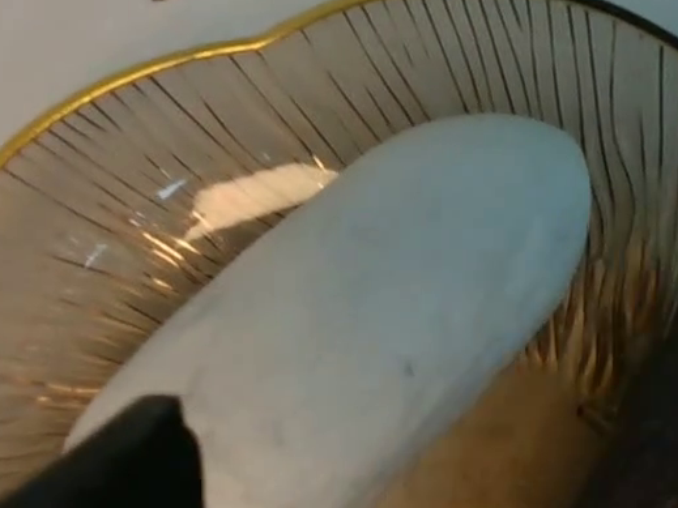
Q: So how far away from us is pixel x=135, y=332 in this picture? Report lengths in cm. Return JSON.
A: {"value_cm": 25.2}
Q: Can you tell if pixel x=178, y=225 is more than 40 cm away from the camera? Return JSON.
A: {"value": false}
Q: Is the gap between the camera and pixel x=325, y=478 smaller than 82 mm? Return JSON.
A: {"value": false}
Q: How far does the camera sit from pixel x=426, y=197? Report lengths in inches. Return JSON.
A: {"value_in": 8.2}
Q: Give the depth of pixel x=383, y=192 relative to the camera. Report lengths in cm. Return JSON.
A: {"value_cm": 21.8}
